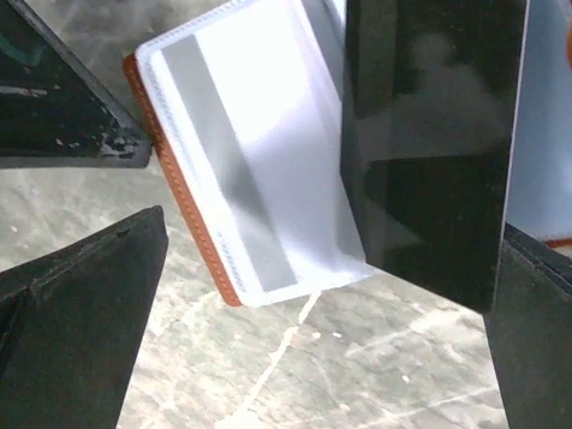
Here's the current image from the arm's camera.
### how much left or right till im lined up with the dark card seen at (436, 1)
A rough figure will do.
Around 3 centimeters right.

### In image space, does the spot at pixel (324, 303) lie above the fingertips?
No.

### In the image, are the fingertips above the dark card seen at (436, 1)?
No.

